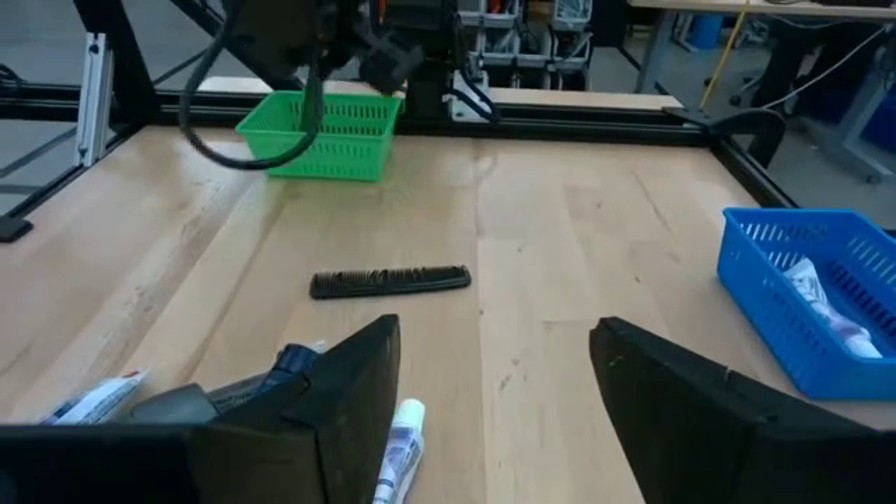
If the robot's other arm moved the black comb into line with this gripper, toward which side of the image would it move it?
Answer: right
Would the gripper's fingertips need to travel more than 3.8 inches in a straight line to reach the white tube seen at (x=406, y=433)? Answer yes or no.
Answer: Yes
Against the black comb, is the white tube farther from or nearer to the camera? Reply farther or closer.
Answer: closer
When the white tube is moved to the black comb, is the motion up or down in the image?
Answer: up
